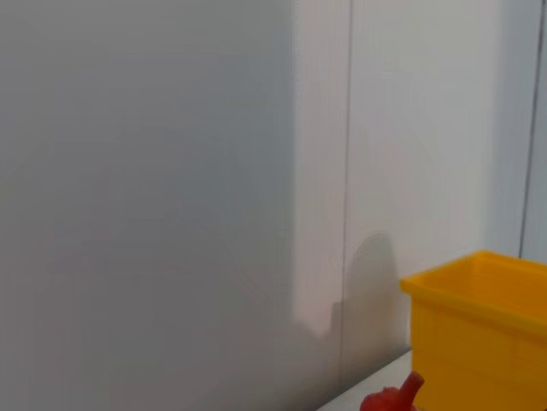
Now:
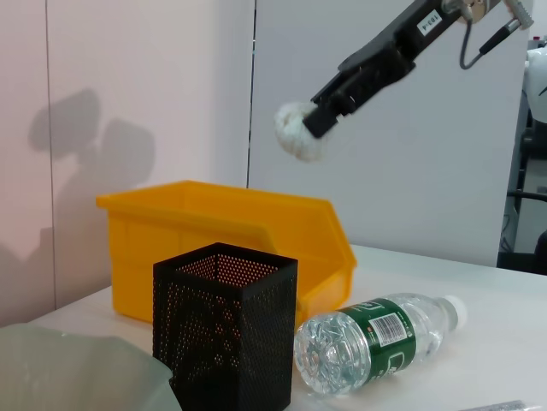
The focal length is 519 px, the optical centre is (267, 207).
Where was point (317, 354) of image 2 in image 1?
out of view
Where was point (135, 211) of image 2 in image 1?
[451, 305]
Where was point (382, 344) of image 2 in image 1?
out of view
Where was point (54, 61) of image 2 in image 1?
[356, 130]
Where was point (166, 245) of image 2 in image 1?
[491, 349]
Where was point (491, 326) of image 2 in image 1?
out of view
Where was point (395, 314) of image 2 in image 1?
out of view
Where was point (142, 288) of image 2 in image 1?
[451, 390]
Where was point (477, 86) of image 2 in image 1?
out of view
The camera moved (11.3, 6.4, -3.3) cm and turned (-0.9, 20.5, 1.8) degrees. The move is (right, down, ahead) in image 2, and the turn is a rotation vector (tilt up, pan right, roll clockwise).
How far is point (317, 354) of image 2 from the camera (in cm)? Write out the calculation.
In image 1: out of view, so can't triangulate
Depth ≈ 38.2 cm
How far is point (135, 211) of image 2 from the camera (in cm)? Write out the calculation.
In image 1: (451, 305)
Lens distortion: small
With the camera's turn undone = (451, 305) rotated by (0.9, -20.5, -1.8) degrees = (261, 288)
Shift in x = 261 − 135 = 126 px
Pixels from centre = 261 − 267 = -6 px
Depth = (focal length × move right − pixels from centre × move ahead) / shift = (519 × 11.3 − (-6) × (-3.3)) / 126 = (5864.7 − 19.8) / 126 = 5844.9 / 126 = 46.4 cm
